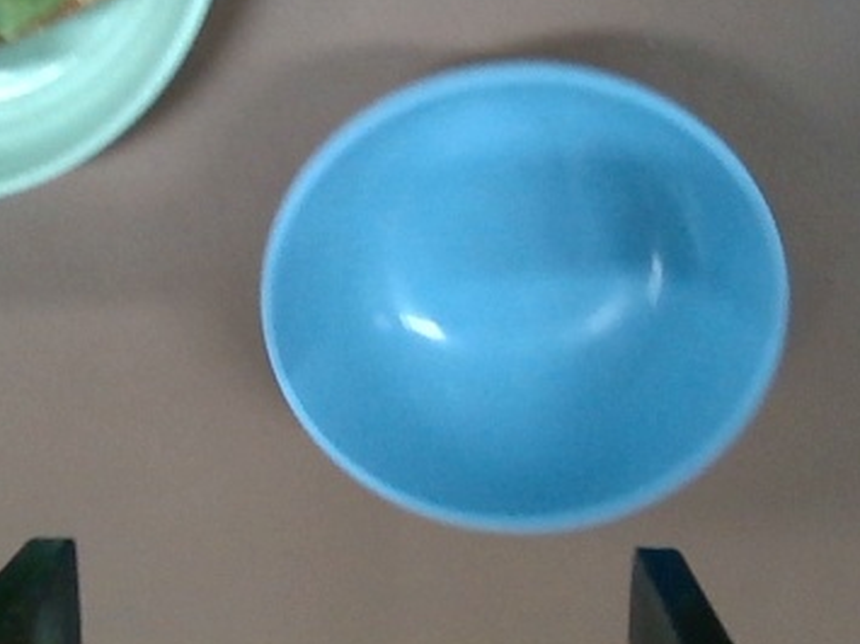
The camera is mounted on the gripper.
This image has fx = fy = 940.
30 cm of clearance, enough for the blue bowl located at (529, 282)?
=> yes
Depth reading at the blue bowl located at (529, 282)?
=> about 29.6 cm
